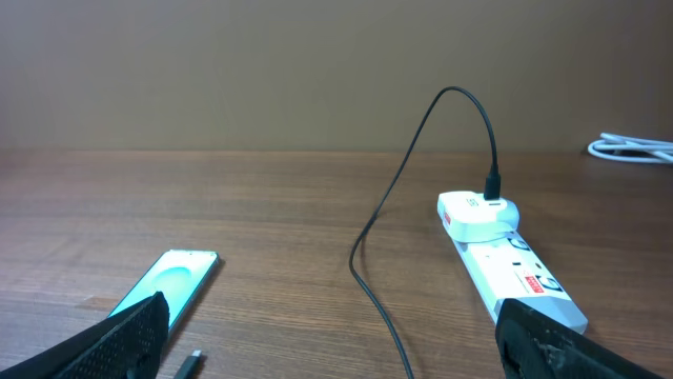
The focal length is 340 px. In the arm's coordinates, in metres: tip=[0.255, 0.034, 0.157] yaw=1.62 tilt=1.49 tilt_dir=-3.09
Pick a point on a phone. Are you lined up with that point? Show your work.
Phone: at (179, 274)
Spot straight below the gripper: below the image
Offset right in the image: about -0.170 m
Offset up in the image: about 0.198 m
Image right, in the arm's axes = (cos(yaw), sin(yaw)) = (cos(1.62), sin(1.62)) = (-0.049, 0.999)
Image up, in the arm's axes = (-sin(yaw), cos(yaw)) = (-0.999, -0.049)
Move = offset right * image right + offset up * image up = -0.170 * (-0.049, 0.999) + 0.198 * (-0.999, -0.049) = (-0.189, -0.180) m
Target = tip + move = (0.255, 0.034) + (-0.189, -0.180) = (0.066, -0.146) m
Distance to move = sqrt((-0.189)^2 + (-0.180)^2) = 0.261 m
Lined up (within 0.02 m)? 0.261 >= 0.02, so no
